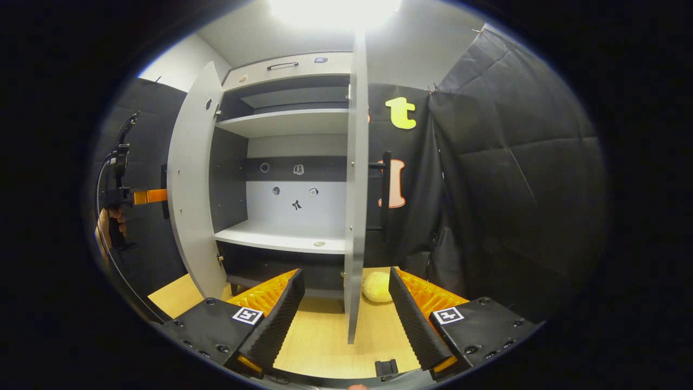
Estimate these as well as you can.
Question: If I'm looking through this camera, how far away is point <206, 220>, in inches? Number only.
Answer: 15.7

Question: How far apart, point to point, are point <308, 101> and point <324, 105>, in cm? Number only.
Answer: 6.8

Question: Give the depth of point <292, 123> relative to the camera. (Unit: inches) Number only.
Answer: 19.0

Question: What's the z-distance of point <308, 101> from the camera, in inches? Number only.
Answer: 23.4

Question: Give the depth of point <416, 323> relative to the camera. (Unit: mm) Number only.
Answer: 65

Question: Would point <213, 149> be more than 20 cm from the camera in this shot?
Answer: Yep.

